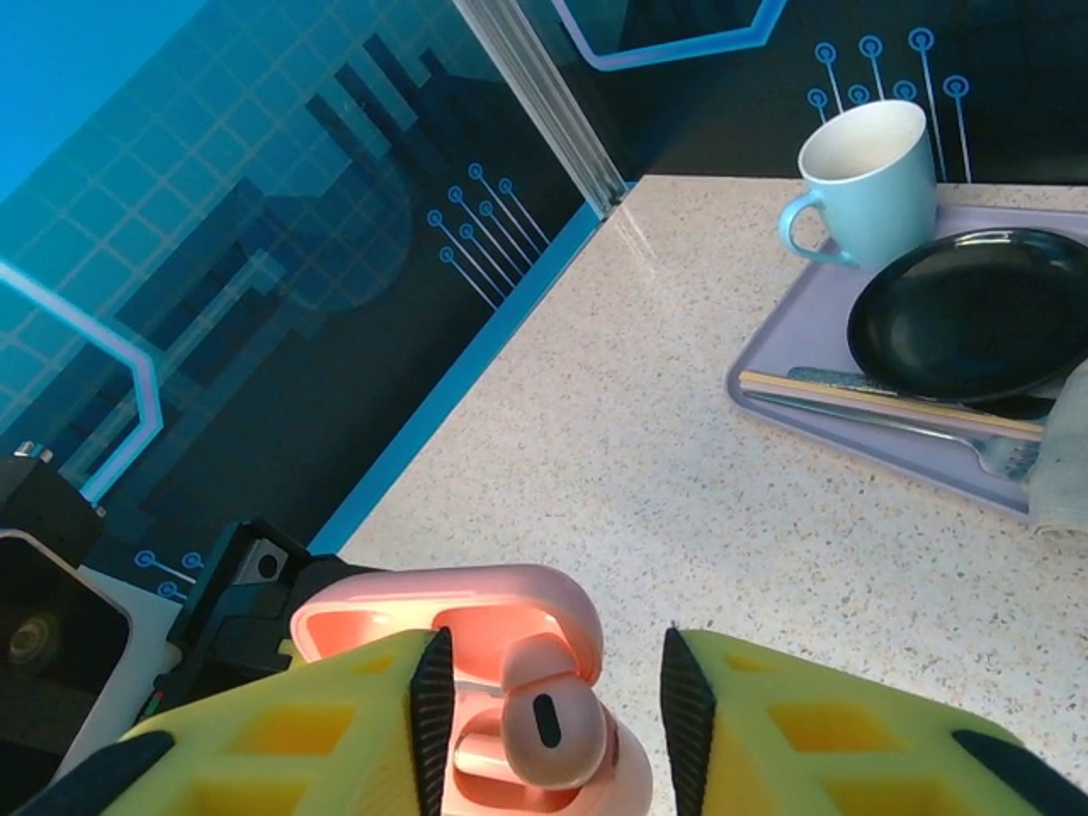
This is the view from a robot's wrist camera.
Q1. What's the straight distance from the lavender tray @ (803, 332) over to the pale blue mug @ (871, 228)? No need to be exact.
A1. approx. 9 centimetres

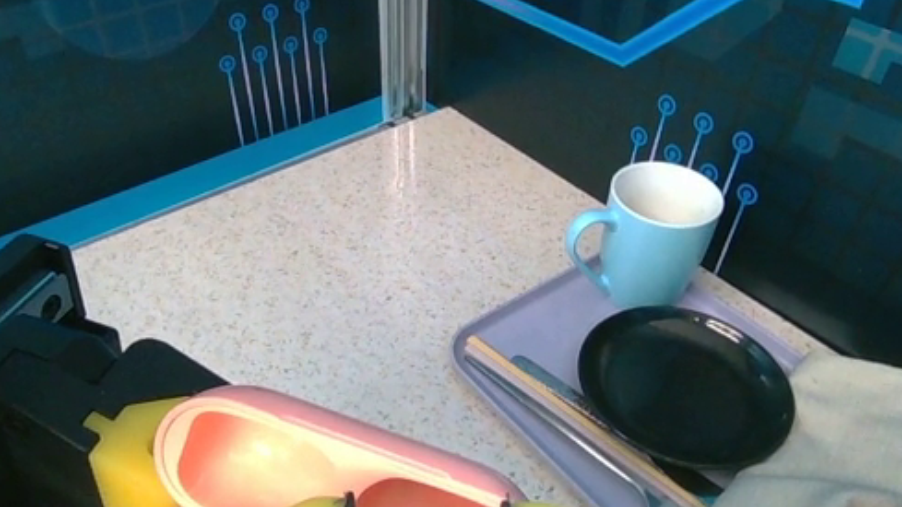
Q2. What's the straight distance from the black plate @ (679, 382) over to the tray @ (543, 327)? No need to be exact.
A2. approx. 11 centimetres

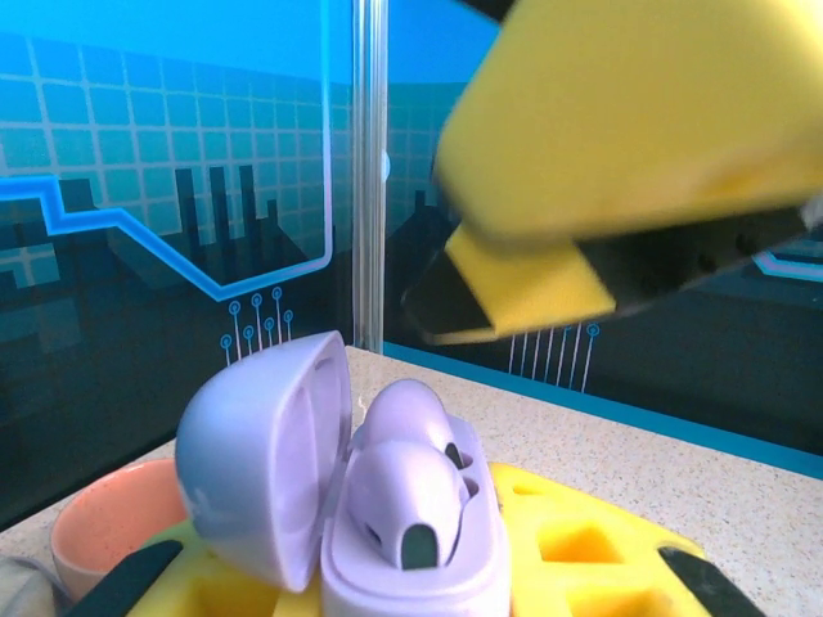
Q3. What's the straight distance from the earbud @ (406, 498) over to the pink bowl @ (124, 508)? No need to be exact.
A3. approx. 43 centimetres

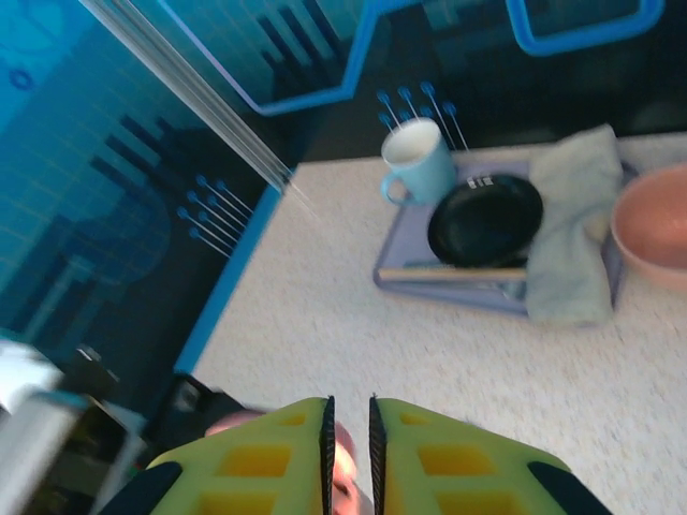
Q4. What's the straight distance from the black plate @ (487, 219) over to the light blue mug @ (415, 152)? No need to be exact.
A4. approx. 14 centimetres

